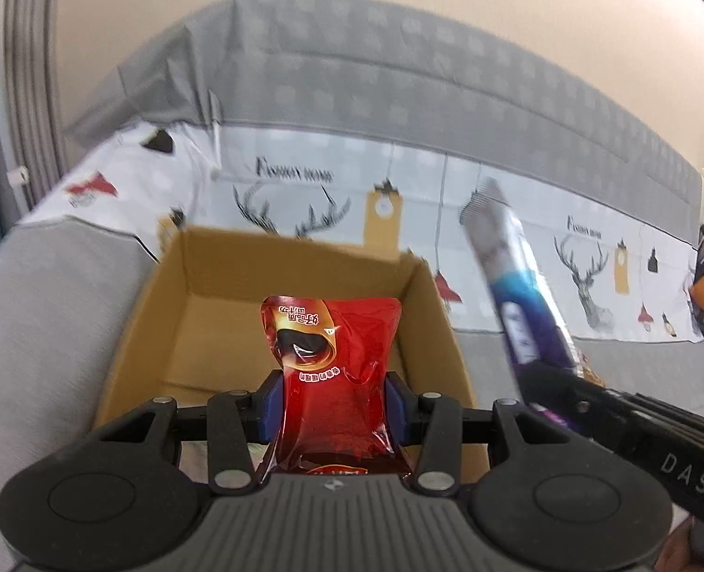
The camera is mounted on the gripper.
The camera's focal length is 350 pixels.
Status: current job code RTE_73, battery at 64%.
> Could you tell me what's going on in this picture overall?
A black gripper with blue tips is holding something shiny and red in front of an open cardboard box. Another black gripper on the right holds a long, slim item in white, blue and purple. Behind them is a grey and white cover printed with deer and hanging lamps.
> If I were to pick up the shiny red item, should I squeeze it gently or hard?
Gently
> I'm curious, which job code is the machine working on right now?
The current job code is RTE_73.
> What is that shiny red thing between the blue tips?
A sealed snack packet
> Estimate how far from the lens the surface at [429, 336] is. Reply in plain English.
By my estimate, the surface at [429, 336] is 14.3 inches from the camera.
